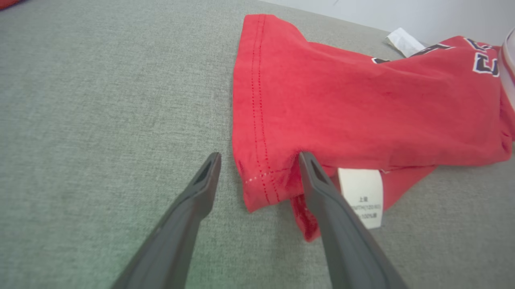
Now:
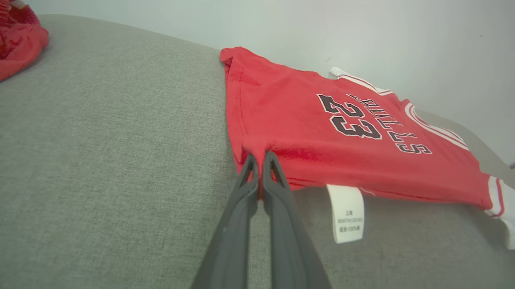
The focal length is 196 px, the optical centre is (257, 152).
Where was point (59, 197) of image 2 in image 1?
[51, 87]
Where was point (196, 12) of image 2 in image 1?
out of view
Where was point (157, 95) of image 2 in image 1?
[149, 13]
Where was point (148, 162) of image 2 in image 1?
[139, 61]
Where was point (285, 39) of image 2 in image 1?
out of view
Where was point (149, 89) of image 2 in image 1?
[140, 9]
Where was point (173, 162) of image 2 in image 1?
[165, 61]
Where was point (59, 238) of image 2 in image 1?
[50, 118]
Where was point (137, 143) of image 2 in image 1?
[128, 47]
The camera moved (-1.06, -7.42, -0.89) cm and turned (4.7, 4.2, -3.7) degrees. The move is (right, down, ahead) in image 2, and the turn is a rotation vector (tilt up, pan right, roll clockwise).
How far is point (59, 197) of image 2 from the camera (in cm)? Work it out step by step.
Same point in image 1: (51, 87)
Lens distortion: too large to triangulate
Depth ~ 12.7 cm
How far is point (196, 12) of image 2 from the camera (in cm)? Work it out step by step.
Same point in image 1: out of view, so can't triangulate
Depth ~ 43.9 cm
